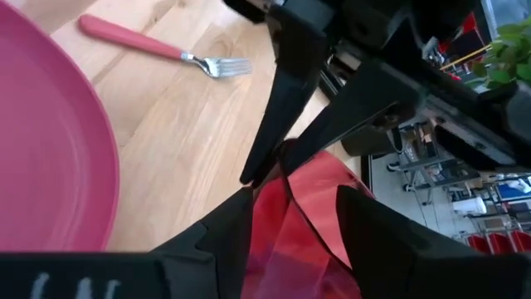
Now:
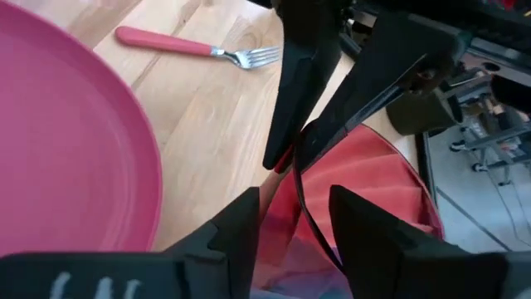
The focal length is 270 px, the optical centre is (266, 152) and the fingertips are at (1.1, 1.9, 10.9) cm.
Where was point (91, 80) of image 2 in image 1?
[46, 70]
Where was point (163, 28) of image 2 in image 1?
[132, 24]
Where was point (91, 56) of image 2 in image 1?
[49, 44]
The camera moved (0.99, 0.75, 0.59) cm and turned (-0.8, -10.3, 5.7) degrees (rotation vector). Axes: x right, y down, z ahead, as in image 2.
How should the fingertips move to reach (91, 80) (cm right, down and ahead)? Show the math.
Match in image 1: (46, 70)
Lens distortion: small
Corrected for the turn = (46, 70) rotated by (0.8, 10.3, -5.7) degrees = (110, 93)
Parallax in x = 110 - 91 = 19 px
Pixels from centre = 110 - 266 = -156 px
Depth = (focal length * move right - pixels from centre * move ahead) / parallax = (270 * 0.99 - (-156) * 0.59) / 19 = (267.3 - (-92.04)) / 19 = 359.34 / 19 = 18.9 cm
Right of the camera ~ -12.4 cm
Down from the camera ~ -5.0 cm
From the fingertips = (right, down, depth) - fingertips = (-12.4, -5.0, 18.9) - (1.1, 1.9, 10.9) = (-13.5, -6.9, 8.0) cm
If I closed now, would that point be between the fingertips? no
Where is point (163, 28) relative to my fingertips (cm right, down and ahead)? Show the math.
Match in image 1: (132, 24)
Lens distortion: small
Corrected for the turn = (132, 24) rotated by (0.8, 10.3, -5.7) degrees = (176, 39)
Parallax in x = 176 - 163 = 13 px
Pixels from centre = 176 - 266 = -90 px
Depth = (focal length * move right - pixels from centre * move ahead) / parallax = (270 * 0.99 - (-90) * 0.59) / 13 = (267.3 - (-53.1)) / 13 = 320.4 / 13 = 24.6 cm
Right of the camera ~ -9.5 cm
Down from the camera ~ -11.4 cm
From the fingertips = (right, down, depth) - fingertips = (-9.5, -11.4, 24.6) - (1.1, 1.9, 10.9) = (-10.6, -13.3, 13.7) cm
If I closed now, would that point be between the fingertips? no
